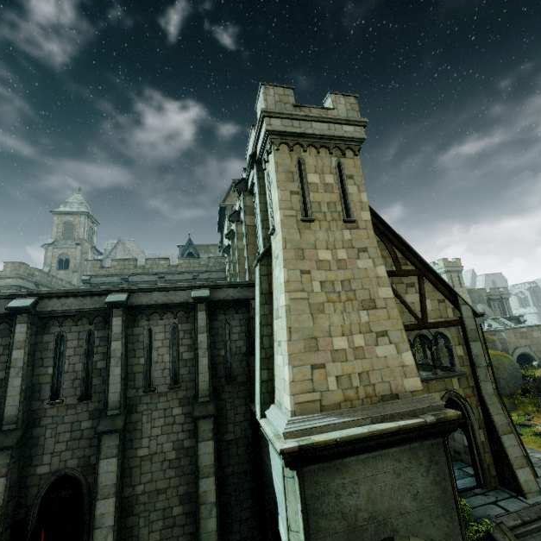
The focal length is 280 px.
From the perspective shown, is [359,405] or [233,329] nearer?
[359,405]

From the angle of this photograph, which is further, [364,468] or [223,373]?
[223,373]

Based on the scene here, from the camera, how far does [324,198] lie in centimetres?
995

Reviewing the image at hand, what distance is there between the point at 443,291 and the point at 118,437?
14.5 meters

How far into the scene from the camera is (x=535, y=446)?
53.6ft

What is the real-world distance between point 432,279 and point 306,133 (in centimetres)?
861

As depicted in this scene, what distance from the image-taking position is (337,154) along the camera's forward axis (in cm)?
1057

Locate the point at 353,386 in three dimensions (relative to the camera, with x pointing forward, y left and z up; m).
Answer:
(8.12, -2.45, -3.39)

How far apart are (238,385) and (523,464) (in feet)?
37.5

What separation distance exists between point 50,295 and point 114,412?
5.14 metres

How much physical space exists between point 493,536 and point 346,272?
9.41m

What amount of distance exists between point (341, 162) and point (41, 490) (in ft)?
51.3

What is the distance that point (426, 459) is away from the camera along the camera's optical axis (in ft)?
24.9

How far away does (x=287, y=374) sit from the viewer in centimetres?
788

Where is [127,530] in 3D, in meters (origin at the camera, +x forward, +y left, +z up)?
(9.65, 4.94, -8.97)

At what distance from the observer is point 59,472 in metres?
9.75

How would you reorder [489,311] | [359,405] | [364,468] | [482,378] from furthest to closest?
1. [489,311]
2. [482,378]
3. [359,405]
4. [364,468]

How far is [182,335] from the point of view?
11.8 m

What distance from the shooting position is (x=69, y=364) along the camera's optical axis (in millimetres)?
10718

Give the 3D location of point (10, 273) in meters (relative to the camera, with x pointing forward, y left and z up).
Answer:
(23.47, 21.85, -0.19)

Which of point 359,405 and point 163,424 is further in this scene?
point 163,424

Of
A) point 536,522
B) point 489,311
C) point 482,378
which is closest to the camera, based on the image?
point 536,522

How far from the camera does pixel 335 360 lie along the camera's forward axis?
325 inches
